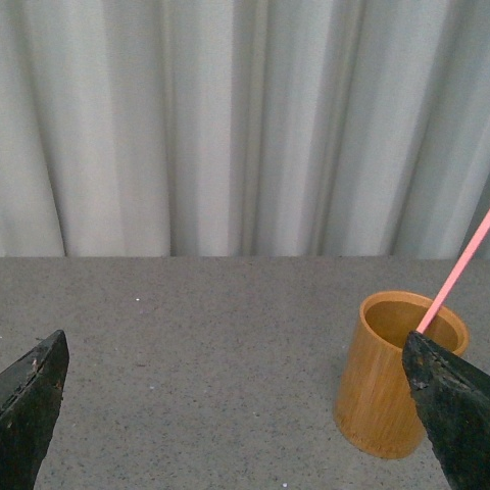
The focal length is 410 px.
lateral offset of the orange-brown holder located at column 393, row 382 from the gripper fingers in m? right by 0.147
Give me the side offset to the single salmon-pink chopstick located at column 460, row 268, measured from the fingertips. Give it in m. right by 0.210
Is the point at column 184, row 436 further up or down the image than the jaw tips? down
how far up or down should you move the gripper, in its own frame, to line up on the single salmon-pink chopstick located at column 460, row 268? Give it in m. down by 0.110
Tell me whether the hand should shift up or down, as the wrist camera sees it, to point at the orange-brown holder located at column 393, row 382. down
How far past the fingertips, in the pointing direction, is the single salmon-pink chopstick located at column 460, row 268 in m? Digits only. 0.204
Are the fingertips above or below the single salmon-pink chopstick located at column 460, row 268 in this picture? below
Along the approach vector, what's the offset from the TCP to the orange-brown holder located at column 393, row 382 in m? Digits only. 0.146
